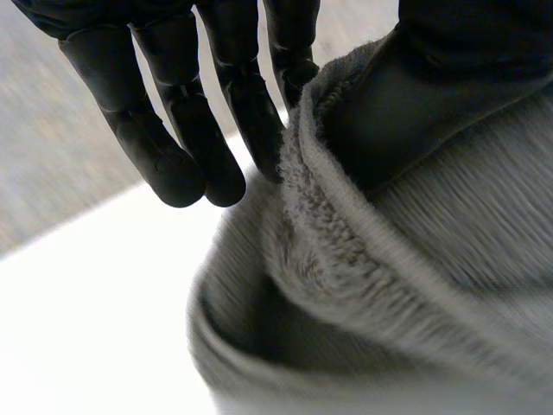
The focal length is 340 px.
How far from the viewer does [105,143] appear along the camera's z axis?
59.2 cm

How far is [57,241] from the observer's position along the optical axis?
1.701ft

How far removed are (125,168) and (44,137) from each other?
0.132 m

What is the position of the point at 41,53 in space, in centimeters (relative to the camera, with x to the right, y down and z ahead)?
(-36.5, -24.4, 52.1)

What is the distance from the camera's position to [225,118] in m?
0.650

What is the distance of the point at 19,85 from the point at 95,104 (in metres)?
0.106

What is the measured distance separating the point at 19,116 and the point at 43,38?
5.01 inches

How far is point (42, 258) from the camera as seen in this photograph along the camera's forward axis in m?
0.468

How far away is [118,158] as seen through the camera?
0.606 meters

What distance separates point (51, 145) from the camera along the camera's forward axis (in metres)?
0.564

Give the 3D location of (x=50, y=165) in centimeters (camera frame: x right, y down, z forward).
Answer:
(-38.6, -7.6, 57.2)

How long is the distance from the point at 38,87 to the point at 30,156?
0.371ft

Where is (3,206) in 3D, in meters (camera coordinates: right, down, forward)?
(-0.462, -0.007, 0.566)

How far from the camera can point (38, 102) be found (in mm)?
539

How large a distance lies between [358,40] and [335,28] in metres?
0.057

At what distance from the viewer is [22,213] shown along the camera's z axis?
0.579 m

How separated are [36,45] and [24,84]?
6.3cm

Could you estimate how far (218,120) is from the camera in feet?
2.119
